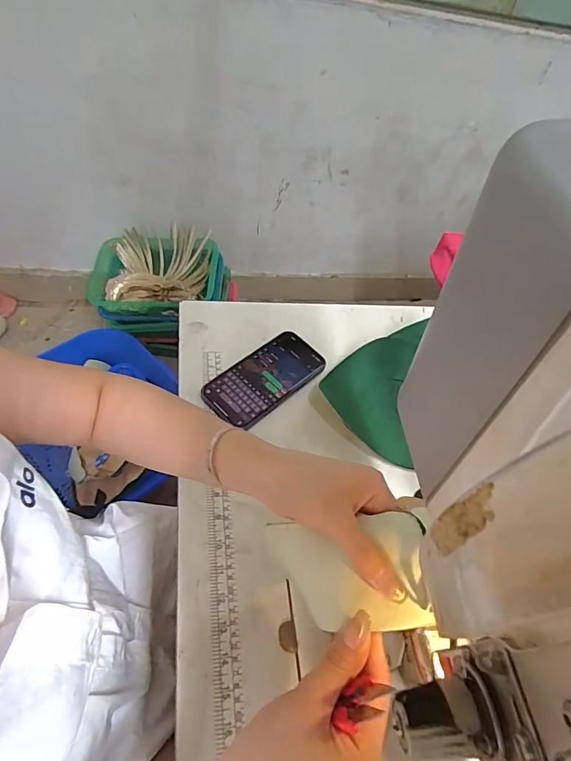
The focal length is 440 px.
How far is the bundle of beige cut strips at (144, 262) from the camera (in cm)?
137.3
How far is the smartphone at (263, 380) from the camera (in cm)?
58.1
